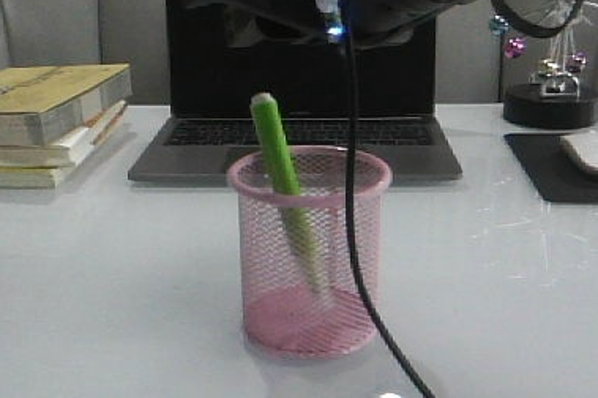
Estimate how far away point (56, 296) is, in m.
0.513
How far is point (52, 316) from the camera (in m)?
0.489
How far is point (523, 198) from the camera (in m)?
0.672
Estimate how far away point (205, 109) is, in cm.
88.3
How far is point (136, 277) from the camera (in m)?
0.538
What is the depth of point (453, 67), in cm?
111.9
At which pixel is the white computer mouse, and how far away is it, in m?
(594, 152), 0.703 m
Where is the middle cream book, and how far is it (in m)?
(65, 149), 0.698 m
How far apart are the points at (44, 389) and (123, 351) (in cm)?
5.1
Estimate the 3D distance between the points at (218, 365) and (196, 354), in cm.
1.8
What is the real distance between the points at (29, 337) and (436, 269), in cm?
27.2
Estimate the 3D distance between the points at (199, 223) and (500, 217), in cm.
24.5
